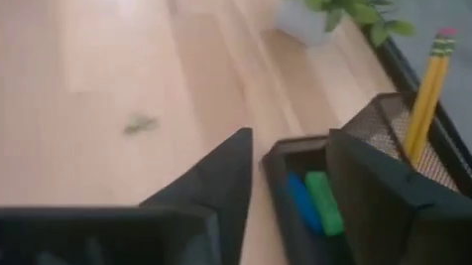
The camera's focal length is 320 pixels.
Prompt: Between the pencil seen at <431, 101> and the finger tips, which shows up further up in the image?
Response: the pencil seen at <431, 101>

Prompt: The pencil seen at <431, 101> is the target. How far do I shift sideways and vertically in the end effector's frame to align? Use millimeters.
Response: right: 108 and down: 25

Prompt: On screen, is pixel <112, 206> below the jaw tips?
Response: yes

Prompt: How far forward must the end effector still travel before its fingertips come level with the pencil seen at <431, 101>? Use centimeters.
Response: 10.7

